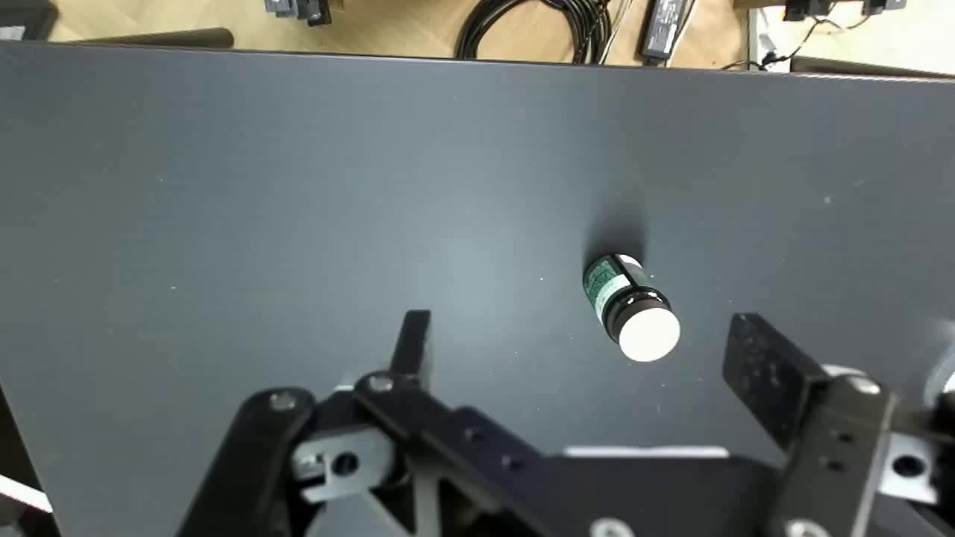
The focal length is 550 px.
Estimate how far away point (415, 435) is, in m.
0.093
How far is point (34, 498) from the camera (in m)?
0.957
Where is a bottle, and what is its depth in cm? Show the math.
Pixel: (623, 294)
Endpoints: (603, 328), (655, 288)
Size in the image = √((655 − 603)² + (328 − 288)²) = 66 px
True size ≈ 5.9 cm
Distance from the camera = focal length × true size / size in the image = 550 × 5.9 / 66 = 49.2 cm
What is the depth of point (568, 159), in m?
0.533
